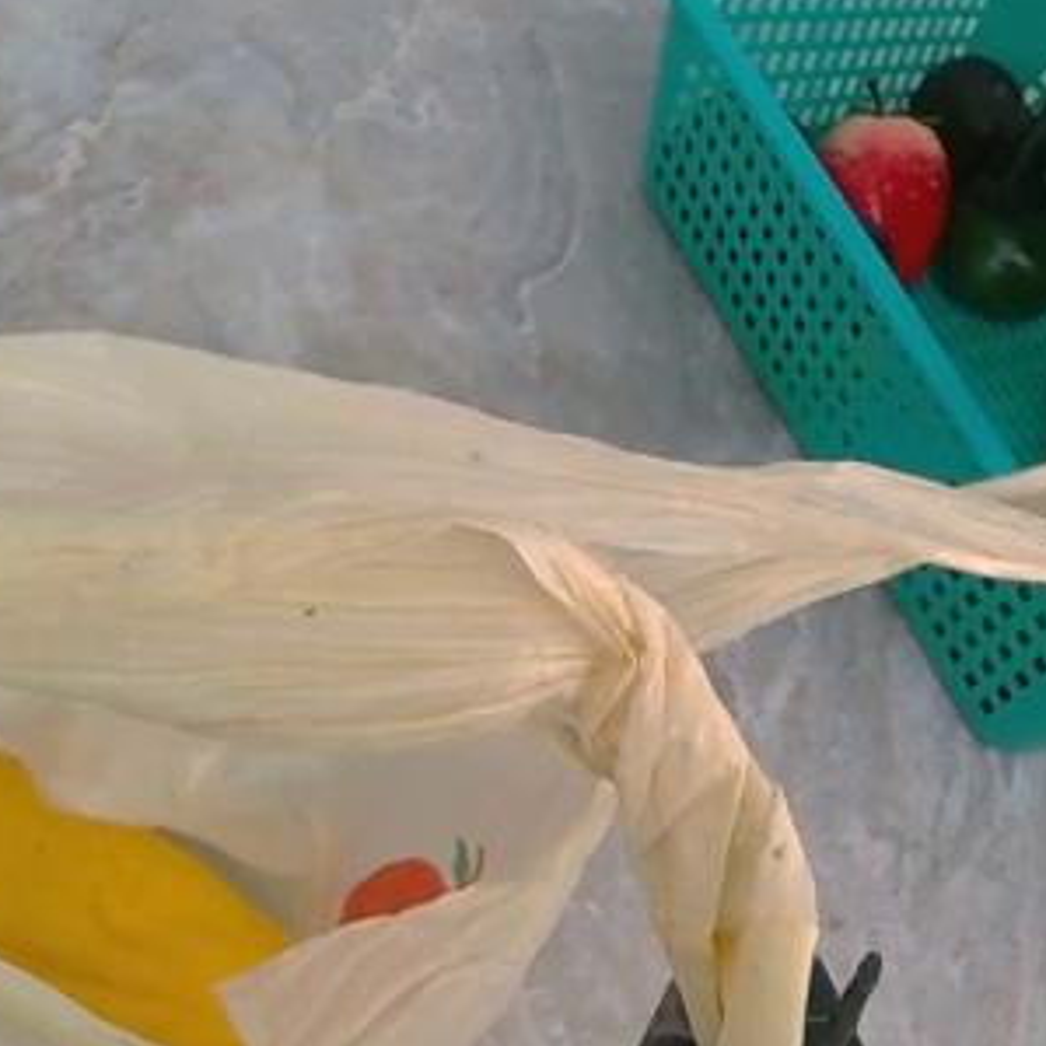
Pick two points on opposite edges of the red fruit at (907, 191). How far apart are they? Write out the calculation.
Real span ≈ 6.1 cm
Edge pixels: (857, 116), (939, 238)
Span in the image = √((939 − 857)² + (238 − 116)²) = 147 px
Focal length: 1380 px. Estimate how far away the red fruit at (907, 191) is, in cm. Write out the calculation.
Distance from the camera = focal length × real span ÷ span in the image = 1380 × 6.1 ÷ 147 = 57.3 cm
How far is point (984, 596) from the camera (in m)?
0.46
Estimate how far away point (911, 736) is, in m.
0.48
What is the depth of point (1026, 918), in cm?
46.7
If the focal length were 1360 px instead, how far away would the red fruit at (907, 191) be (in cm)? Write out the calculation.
Distance from the camera = focal length × real span ÷ span in the image = 1360 × 6.1 ÷ 147 = 56.4 cm
